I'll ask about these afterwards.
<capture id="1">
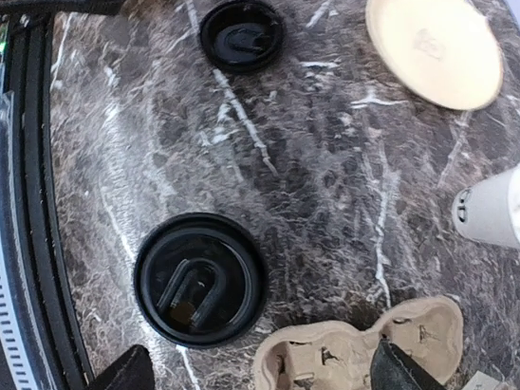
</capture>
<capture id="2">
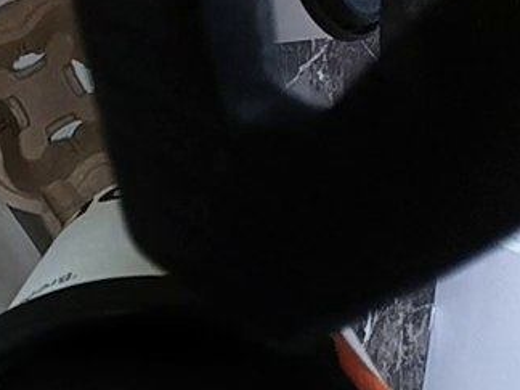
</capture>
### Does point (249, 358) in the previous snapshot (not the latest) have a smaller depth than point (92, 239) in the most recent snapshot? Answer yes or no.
no

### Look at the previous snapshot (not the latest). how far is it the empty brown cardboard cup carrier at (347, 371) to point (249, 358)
3.9 inches

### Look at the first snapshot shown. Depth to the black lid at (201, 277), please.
7.3 inches

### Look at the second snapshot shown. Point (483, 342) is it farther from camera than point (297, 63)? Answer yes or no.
yes

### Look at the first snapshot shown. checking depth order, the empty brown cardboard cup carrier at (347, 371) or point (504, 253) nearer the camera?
the empty brown cardboard cup carrier at (347, 371)

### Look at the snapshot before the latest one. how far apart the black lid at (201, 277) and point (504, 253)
14.7 inches

